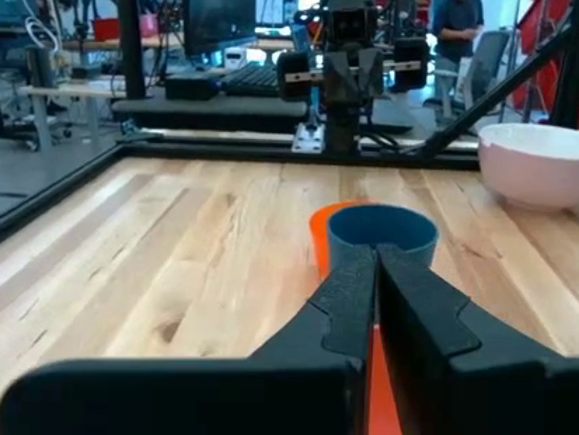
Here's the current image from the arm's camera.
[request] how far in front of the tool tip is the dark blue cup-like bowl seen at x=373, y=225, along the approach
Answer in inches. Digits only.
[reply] 9.0
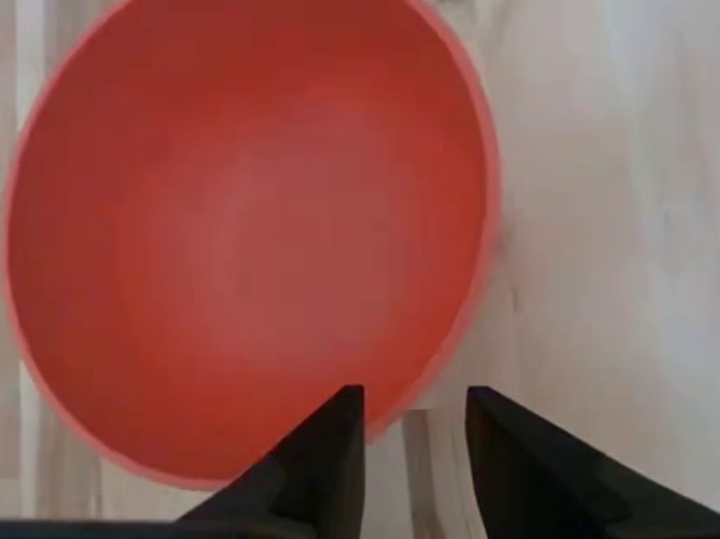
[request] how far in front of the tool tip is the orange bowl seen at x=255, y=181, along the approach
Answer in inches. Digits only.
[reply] 4.6
